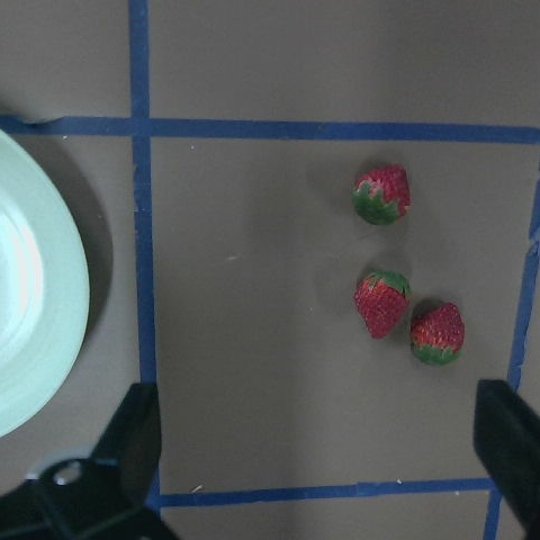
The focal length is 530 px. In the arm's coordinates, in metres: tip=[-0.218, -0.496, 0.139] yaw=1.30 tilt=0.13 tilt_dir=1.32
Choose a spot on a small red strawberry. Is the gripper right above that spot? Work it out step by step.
Small red strawberry: pixel (383, 295)
Where the gripper would land: (269, 279)
Error right in the picture ≈ 0.062 m
Error up in the picture ≈ -0.007 m
Picture right, in the arm's axes = (cos(yaw), sin(yaw)) = (cos(1.30), sin(1.30)) = (0.267, 0.964)
Picture up, in the arm's axes = (-sin(yaw), cos(yaw)) = (-0.964, 0.267)
Move = error right · picture right + error up · picture up = 0.062 · (0.267, 0.964) + (-0.007) · (-0.964, 0.267) = (0.023, 0.058) m
New position = tip + move = (-0.218, -0.496) + (0.023, 0.058) = (-0.195, -0.438) m
Distance to move = √(0.023² + 0.058²) = 0.062 m
Lined up (within 0.02 m)? 0.062 ≥ 0.02, so no
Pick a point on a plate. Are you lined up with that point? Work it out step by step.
Plate: pixel (0, 276)
Where the gripper would land: (269, 279)
Error right in the picture ≈ -0.151 m
Error up in the picture ≈ 0.009 m
Picture right, in the arm's axes = (cos(yaw), sin(yaw)) = (cos(1.30), sin(1.30)) = (0.267, 0.964)
Picture up, in the arm's axes = (-sin(yaw), cos(yaw)) = (-0.964, 0.267)
Move = error right · picture right + error up · picture up = -0.151 · (0.267, 0.964) + 0.009 · (-0.964, 0.267) = (-0.049, -0.143) m
New position = tip + move = (-0.218, -0.496) + (-0.049, -0.143) = (-0.267, -0.639) m
Distance to move = √((-0.049)² + (-0.143)²) = 0.151 m
Lined up (within 0.02 m)? 0.151 ≥ 0.02, so no
